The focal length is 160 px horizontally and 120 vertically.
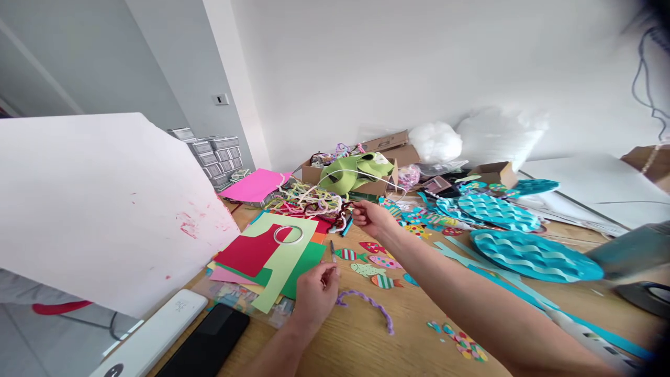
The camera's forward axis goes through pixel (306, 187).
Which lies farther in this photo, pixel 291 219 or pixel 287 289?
pixel 291 219

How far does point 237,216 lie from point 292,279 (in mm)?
368

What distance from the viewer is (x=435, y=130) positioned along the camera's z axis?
77.3 centimetres

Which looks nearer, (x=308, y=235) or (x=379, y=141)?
(x=308, y=235)

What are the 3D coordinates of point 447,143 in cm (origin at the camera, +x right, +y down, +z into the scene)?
(61.5, -25.4, 71.4)

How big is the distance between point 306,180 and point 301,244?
0.320 m

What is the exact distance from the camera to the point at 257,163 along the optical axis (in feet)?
4.371

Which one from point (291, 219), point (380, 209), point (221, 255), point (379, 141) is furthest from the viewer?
point (379, 141)

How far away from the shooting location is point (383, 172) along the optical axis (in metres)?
0.511

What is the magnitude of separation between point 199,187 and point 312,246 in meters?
0.336

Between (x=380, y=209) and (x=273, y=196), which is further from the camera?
(x=273, y=196)

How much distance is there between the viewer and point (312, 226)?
19.90 inches

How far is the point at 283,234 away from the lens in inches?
19.39

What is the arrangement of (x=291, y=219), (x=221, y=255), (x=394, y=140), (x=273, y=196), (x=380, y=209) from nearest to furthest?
(x=380, y=209), (x=221, y=255), (x=291, y=219), (x=273, y=196), (x=394, y=140)

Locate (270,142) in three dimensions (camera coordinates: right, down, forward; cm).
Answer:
(-29.5, -50.4, 136.2)

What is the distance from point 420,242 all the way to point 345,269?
204 mm

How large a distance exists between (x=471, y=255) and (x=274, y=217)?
563 mm

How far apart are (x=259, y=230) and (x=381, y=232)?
37.0 cm

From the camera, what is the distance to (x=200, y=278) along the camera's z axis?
0.382 meters

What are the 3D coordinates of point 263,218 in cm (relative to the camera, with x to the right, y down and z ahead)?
(-14.9, 14.4, 57.5)

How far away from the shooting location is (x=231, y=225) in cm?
46.7

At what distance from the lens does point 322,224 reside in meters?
0.522

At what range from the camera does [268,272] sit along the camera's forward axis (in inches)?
15.03
